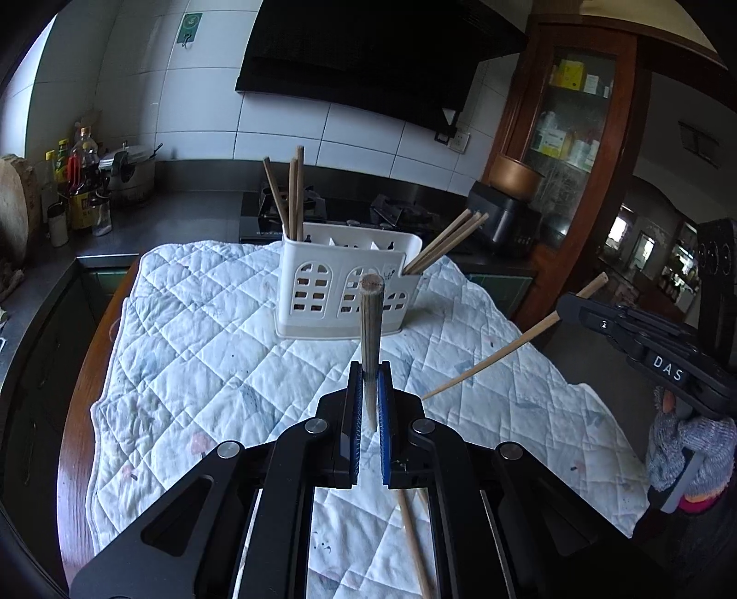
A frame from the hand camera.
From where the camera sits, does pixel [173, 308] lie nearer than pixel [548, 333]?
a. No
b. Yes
b.
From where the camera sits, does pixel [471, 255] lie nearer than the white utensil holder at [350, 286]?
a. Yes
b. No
b.
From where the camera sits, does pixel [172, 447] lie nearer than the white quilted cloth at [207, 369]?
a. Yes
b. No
a.
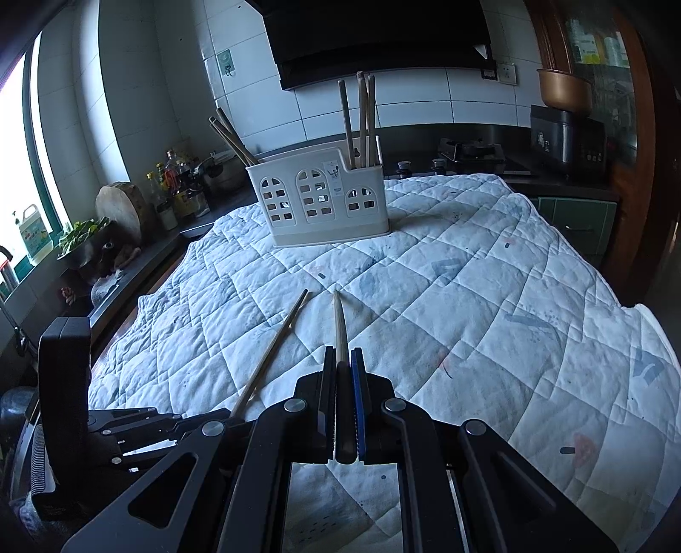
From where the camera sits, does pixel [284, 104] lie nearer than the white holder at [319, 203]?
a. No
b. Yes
a.
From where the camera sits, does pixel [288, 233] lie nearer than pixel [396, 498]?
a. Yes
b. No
b.
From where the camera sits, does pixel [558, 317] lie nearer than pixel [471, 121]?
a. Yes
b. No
a.
